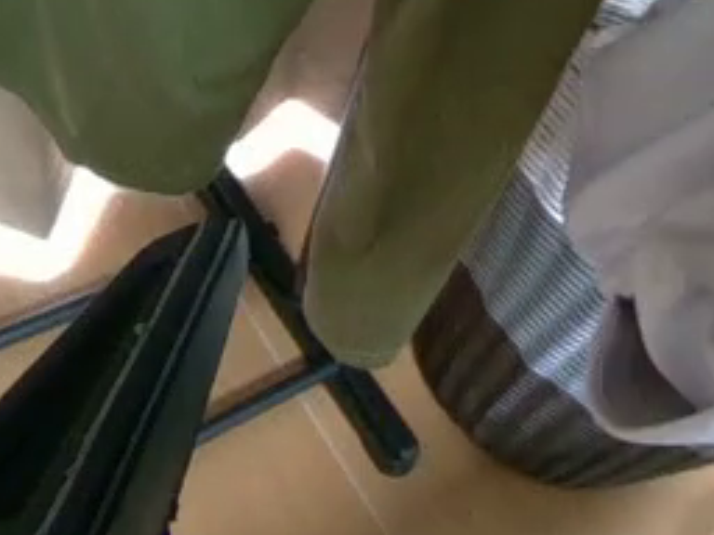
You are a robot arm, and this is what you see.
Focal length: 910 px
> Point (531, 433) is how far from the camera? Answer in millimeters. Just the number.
861
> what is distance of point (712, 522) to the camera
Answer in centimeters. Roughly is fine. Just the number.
93
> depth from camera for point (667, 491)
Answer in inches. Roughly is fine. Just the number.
37
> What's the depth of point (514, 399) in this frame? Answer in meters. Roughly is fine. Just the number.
0.84
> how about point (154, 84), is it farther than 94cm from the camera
no
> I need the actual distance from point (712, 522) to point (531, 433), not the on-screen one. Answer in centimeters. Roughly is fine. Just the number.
25
